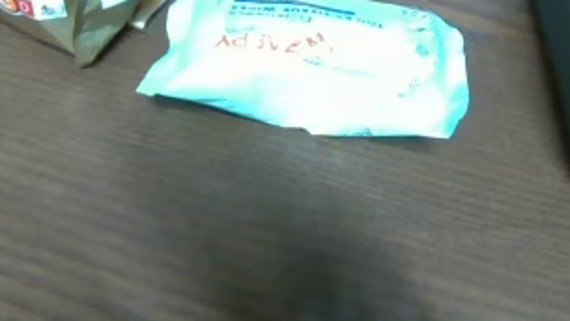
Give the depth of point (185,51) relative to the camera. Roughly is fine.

Approximately 240 millimetres.

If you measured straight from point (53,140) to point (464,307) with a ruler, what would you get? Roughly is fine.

Somewhere around 165 millimetres.

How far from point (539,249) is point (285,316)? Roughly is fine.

Roughly 104 millimetres.

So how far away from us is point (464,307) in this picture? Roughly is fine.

Looks like 217 millimetres.

